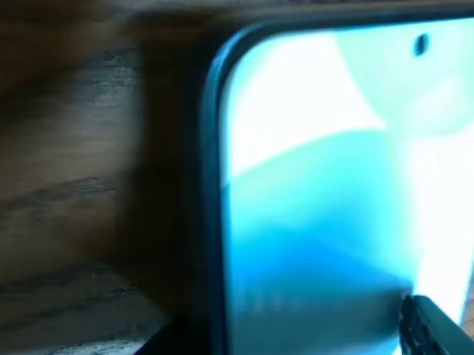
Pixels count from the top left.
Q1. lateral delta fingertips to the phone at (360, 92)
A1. 12 mm right.

